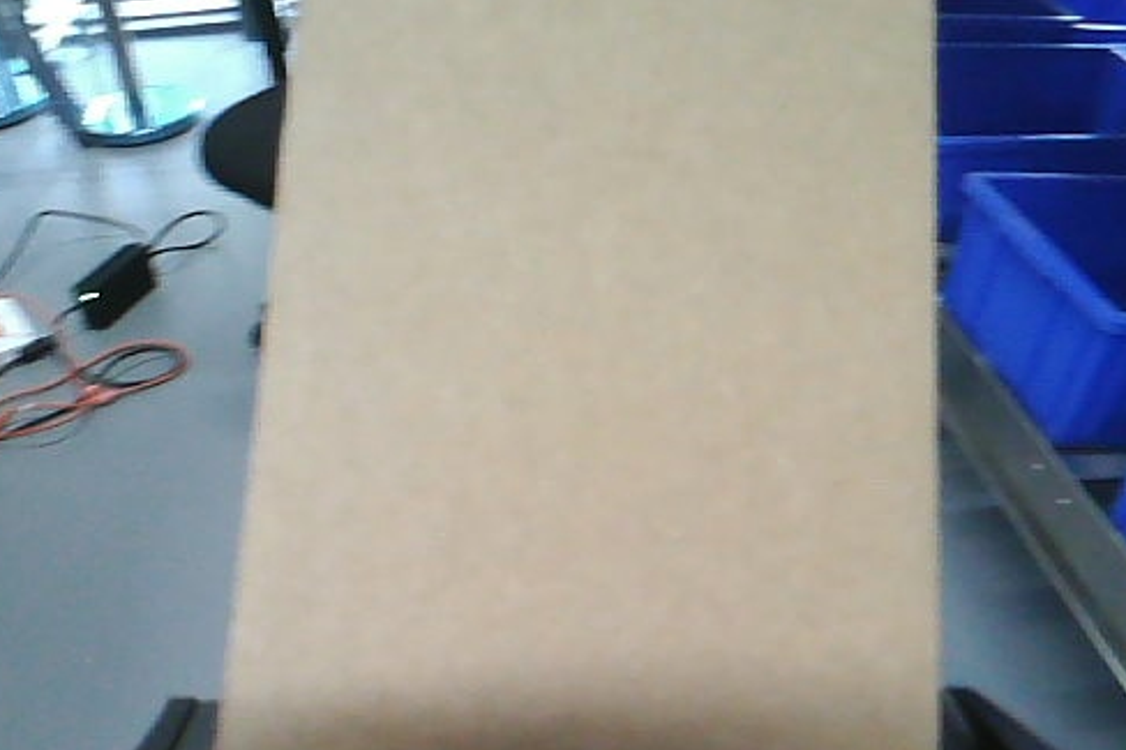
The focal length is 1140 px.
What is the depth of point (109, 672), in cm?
121.1
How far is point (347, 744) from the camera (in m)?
0.078
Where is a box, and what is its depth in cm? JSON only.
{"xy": [603, 402], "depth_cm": 7.5}
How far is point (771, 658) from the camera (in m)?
0.078
